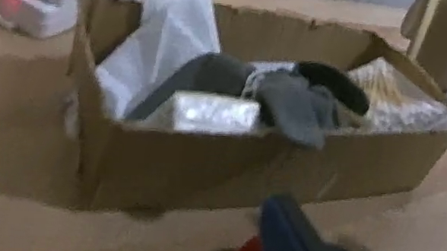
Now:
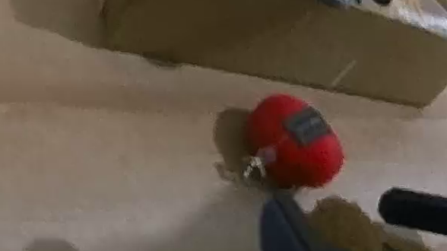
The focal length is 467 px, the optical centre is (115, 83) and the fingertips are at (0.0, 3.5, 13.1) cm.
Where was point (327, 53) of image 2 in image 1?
[307, 176]
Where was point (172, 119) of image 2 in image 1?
out of view
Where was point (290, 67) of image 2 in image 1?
[273, 193]
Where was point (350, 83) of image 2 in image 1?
[334, 193]
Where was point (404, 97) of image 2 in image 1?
[392, 187]
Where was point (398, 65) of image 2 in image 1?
[381, 166]
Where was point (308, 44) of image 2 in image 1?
[287, 173]
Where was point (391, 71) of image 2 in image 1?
[374, 174]
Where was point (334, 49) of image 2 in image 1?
[314, 170]
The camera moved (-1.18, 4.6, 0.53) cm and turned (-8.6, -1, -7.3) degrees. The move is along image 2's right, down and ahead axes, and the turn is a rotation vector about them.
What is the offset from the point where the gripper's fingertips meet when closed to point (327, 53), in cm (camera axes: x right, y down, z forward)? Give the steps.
Same point in image 1: (307, 176)
Lens distortion: too large to triangulate
Estimated depth ≈ 24.6 cm
Right of the camera ≈ 12.0 cm
Down from the camera ≈ -1.7 cm
Offset = (right, down, depth) − fingertips = (12.0, -1.7, 24.6) − (0.0, 3.5, 13.1) = (12.0, -5.2, 11.5) cm
Would closing now pinch that exact spot? no
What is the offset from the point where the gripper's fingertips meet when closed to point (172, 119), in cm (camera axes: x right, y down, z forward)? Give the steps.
Same point in image 1: out of view, so can't triangulate
Estimated depth ≈ 21.9 cm
Right of the camera = (x − centre x) × depth / focal length = (172 − 115) × 21.9 / 467 = 2.7 cm
Down from the camera = (y − centre y) × depth / focal length = (119 − 83) × 21.9 / 467 = 1.7 cm
Offset = (right, down, depth) − fingertips = (2.7, 1.7, 21.9) − (0.0, 3.5, 13.1) = (2.7, -1.8, 8.8) cm
Would closing now pinch that exact spot? no
